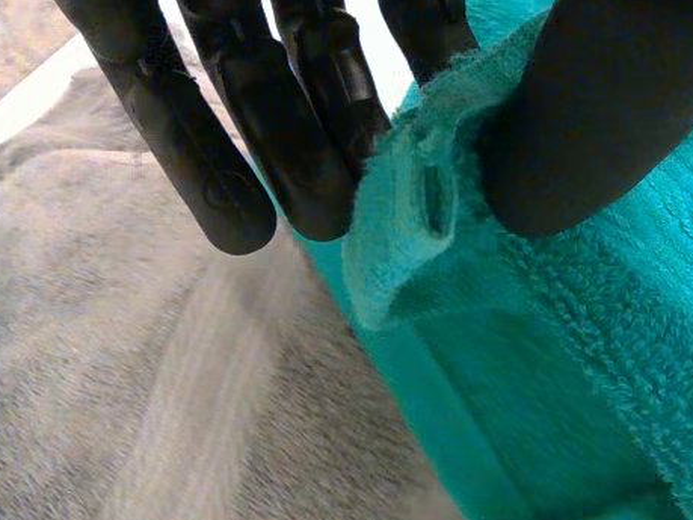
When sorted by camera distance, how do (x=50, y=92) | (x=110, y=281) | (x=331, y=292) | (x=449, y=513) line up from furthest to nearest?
(x=50, y=92), (x=110, y=281), (x=331, y=292), (x=449, y=513)

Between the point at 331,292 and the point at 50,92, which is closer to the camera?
the point at 331,292

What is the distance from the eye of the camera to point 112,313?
8.53 inches

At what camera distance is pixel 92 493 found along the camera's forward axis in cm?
18.4

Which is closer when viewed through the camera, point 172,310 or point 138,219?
point 172,310

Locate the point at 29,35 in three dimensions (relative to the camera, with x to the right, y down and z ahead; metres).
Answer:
(-0.269, -0.192, 0.518)

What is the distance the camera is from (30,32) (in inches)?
20.37

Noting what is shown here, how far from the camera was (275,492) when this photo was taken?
0.562 ft

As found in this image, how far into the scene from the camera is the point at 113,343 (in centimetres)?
20.7

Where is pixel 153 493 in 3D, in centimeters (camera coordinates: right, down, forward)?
(-5.6, 6.8, 17.9)

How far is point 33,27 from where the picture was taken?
0.517 m

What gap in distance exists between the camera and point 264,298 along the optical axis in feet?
0.655

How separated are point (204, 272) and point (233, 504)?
0.258 feet

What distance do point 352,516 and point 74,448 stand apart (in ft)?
0.300

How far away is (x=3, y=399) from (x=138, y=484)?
0.064 m

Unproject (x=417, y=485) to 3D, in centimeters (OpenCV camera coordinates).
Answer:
(2.0, 6.4, 16.7)

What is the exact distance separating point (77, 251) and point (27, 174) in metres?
0.072

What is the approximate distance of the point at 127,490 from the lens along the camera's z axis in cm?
18.2

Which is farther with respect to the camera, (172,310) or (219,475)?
(172,310)

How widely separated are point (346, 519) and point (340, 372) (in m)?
0.041

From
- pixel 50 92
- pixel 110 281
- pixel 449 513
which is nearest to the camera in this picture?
pixel 449 513

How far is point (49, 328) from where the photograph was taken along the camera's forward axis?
0.223 m
